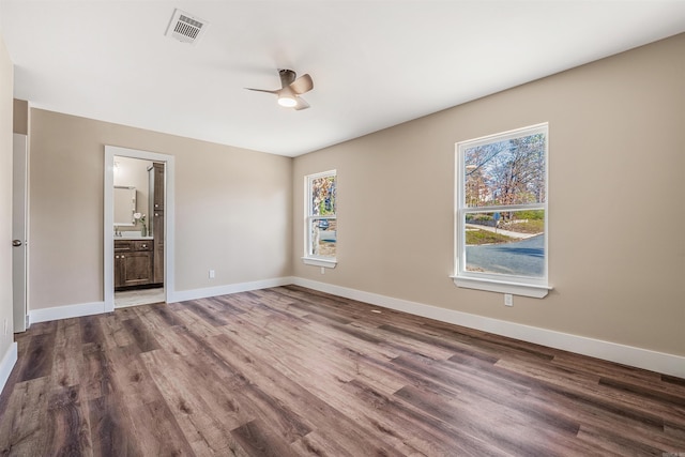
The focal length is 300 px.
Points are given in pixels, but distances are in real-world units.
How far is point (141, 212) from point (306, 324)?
4875 millimetres

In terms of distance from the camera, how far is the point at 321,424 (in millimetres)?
1742

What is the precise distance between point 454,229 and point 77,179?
15.6ft

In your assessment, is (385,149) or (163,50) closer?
(163,50)

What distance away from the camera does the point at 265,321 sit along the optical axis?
11.9 ft

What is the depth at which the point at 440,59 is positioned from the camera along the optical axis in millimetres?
2533

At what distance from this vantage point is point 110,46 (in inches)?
91.9

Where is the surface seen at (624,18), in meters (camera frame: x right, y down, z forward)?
(1.95, -1.45, 2.06)

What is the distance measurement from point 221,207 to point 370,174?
2.59 meters

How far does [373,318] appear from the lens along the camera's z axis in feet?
12.4

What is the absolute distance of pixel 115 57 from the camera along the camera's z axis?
2477mm

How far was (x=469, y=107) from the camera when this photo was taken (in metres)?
3.39

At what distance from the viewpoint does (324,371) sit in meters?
2.38

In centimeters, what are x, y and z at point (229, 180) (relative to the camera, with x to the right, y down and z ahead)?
(-195, -83, 515)

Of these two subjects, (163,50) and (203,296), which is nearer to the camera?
(163,50)

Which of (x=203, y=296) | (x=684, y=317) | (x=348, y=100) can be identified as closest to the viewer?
(x=684, y=317)

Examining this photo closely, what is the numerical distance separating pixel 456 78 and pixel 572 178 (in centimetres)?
140

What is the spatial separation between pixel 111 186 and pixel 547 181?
5207 millimetres

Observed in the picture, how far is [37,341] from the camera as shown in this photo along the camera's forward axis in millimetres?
2959

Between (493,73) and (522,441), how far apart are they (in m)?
2.87

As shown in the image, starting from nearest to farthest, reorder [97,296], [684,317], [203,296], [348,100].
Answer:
[684,317] < [348,100] < [97,296] < [203,296]

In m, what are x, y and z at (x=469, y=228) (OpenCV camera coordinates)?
(1.48, 0.00, 3.48)

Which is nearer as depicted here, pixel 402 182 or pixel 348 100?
pixel 348 100
